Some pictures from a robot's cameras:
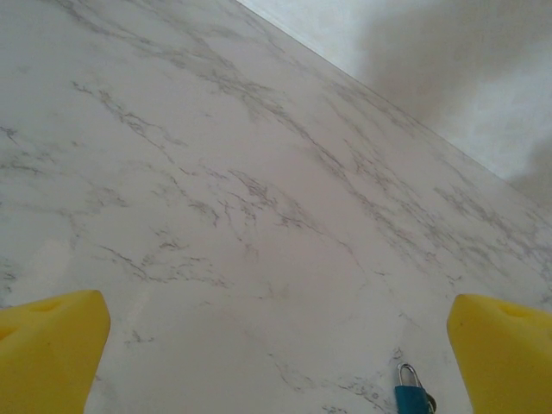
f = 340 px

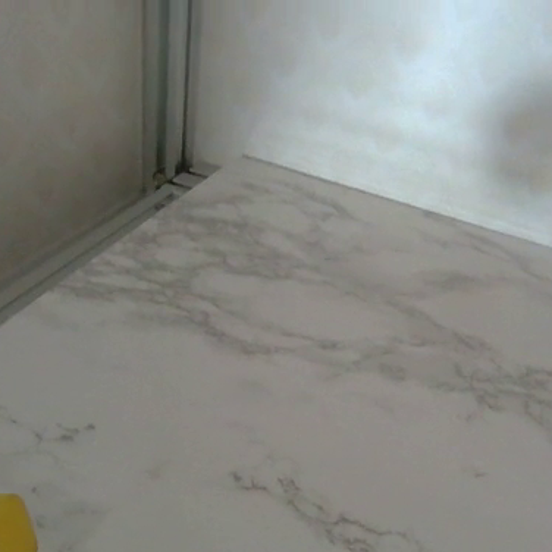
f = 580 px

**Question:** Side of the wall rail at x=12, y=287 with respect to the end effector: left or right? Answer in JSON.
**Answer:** {"value": "left"}

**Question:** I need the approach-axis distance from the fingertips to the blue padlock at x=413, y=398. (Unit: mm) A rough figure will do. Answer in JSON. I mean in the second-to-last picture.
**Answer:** {"value_mm": 73}

